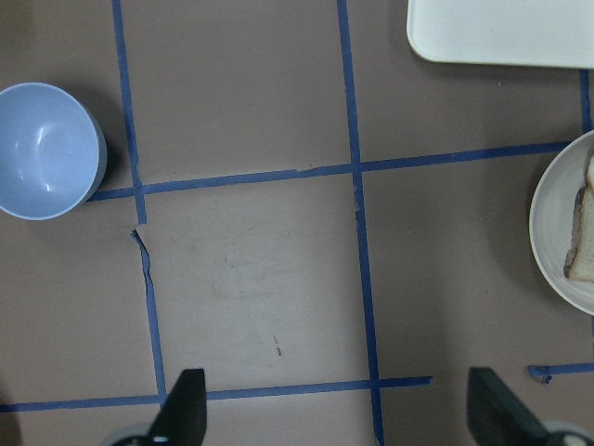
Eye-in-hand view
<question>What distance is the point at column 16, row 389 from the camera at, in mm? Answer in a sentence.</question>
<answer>From where the picture was taken, the point at column 16, row 389 is about 498 millimetres away.</answer>
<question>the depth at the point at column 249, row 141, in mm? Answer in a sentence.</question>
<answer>From the viewpoint of this photo, the point at column 249, row 141 is 464 millimetres away.</answer>
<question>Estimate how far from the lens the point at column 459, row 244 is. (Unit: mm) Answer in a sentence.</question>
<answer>Along the camera's viewing axis, the point at column 459, row 244 is 460 millimetres out.</answer>
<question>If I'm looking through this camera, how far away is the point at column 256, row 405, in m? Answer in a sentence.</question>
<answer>In this image, the depth of the point at column 256, row 405 is roughly 0.485 metres.</answer>
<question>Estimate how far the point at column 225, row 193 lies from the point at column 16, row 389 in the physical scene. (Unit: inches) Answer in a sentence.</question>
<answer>As the crow flies, the point at column 16, row 389 to the point at column 225, row 193 is 13.3 inches.</answer>
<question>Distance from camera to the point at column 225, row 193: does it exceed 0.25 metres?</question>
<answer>yes</answer>
